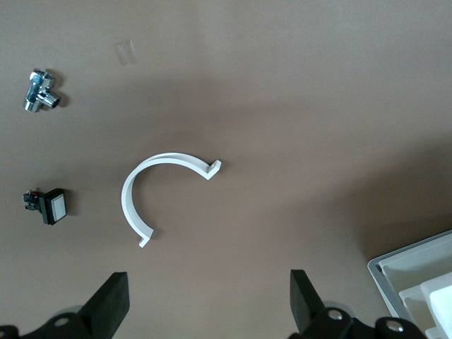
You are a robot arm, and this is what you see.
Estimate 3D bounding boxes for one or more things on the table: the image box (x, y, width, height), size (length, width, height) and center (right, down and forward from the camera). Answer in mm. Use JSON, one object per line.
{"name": "white curved plastic part", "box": [121, 153, 100, 95], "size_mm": [190, 91, 20], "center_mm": [-100, 27, 418]}

